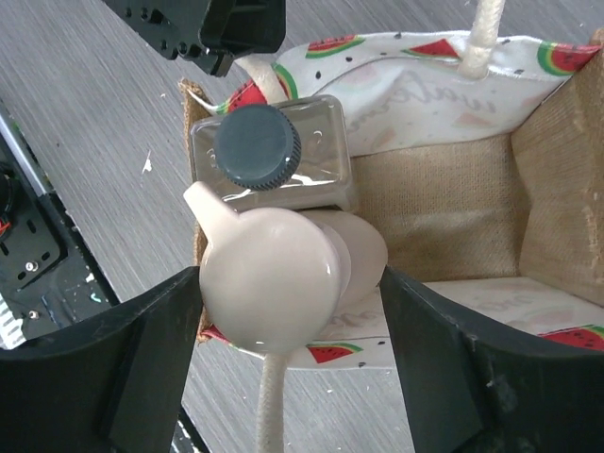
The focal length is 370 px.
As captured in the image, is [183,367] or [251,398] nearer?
[183,367]

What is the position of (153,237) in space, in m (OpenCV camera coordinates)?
(-0.138, 0.006, 0.355)

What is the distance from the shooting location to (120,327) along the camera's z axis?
0.086 metres

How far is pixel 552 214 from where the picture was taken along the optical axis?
224 mm

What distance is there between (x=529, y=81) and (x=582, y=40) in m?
0.162

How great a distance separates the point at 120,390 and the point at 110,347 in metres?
0.012

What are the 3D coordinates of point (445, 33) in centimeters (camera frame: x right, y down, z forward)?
(6.9, -9.1, 17.0)

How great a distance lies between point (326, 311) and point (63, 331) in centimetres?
7.1

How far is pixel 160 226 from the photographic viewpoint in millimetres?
354

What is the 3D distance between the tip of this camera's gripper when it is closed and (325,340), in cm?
6.0

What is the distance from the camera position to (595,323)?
175 mm

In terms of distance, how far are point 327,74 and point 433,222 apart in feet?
0.528

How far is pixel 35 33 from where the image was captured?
1.267ft

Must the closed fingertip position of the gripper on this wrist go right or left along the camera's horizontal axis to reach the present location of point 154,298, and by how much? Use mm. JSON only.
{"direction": "left", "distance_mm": 40}

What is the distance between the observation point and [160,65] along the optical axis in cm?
35.7

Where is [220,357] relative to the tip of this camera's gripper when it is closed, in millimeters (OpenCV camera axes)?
(-68, 98, 190)

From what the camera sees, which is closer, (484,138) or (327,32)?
(484,138)

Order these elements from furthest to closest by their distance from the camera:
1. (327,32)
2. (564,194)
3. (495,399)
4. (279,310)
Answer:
(327,32)
(564,194)
(279,310)
(495,399)

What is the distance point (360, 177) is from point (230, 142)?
0.183 m

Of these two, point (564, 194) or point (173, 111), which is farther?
point (173, 111)

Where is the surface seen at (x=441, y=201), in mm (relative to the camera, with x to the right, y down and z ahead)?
(118, -24, 303)

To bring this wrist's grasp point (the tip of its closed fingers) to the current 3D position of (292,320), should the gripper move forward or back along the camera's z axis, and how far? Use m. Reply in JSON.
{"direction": "back", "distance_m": 0.032}

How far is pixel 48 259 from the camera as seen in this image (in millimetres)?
366

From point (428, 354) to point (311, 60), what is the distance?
157mm

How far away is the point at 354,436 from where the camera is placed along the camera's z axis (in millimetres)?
314

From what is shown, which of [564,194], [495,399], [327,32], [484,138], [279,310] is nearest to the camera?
[495,399]

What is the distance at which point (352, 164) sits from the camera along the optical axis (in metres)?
0.318
